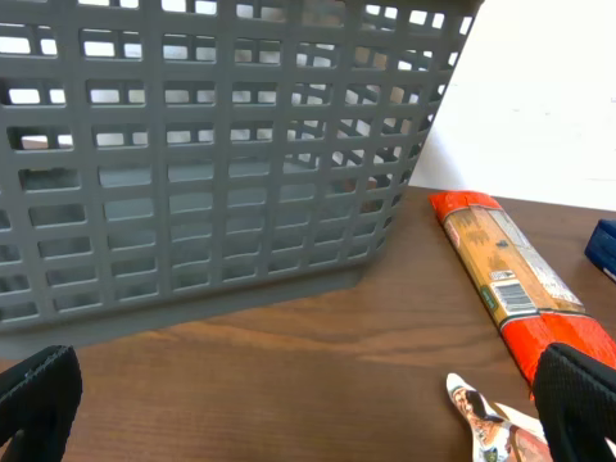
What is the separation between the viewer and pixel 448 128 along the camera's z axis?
22.94 inches

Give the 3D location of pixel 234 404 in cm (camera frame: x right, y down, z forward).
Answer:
(-4.9, 11.5, 27.5)

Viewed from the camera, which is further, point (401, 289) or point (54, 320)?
point (401, 289)

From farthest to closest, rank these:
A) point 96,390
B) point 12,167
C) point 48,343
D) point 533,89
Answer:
point 533,89, point 48,343, point 12,167, point 96,390

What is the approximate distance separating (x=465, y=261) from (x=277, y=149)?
27.8cm

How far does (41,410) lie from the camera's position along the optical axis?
6.3cm

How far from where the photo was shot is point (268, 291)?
1.157 feet

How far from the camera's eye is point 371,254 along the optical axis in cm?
37.1

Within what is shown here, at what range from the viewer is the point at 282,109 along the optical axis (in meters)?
0.243

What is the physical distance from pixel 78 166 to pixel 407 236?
0.367 metres

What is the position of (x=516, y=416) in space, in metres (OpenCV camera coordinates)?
(0.144, 0.128, 0.284)

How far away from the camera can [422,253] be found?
46.6cm

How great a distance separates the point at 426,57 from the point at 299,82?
91mm

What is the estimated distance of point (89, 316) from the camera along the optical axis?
0.930ft

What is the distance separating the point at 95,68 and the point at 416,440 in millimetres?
280

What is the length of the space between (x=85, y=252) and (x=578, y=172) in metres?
0.650

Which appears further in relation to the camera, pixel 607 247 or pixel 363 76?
pixel 607 247

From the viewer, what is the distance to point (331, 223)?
0.320 metres

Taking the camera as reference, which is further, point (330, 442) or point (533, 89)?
point (533, 89)

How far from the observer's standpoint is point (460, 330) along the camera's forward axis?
0.364m

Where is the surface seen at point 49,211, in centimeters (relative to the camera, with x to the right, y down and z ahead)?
(-14.2, -1.1, 22.9)

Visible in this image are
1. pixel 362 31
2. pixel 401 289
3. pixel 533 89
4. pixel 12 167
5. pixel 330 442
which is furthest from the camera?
pixel 533 89

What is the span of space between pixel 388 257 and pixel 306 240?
0.162 m
